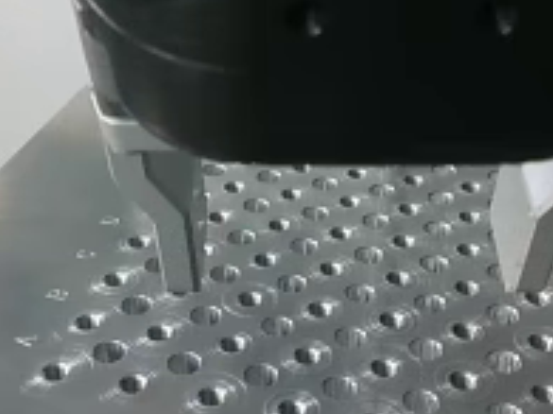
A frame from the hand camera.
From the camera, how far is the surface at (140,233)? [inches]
10.6 inches

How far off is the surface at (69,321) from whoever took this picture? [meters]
0.231 meters

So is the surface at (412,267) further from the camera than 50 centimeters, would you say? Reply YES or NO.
NO

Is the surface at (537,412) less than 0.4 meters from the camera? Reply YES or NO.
YES

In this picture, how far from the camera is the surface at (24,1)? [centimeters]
139.7 centimeters

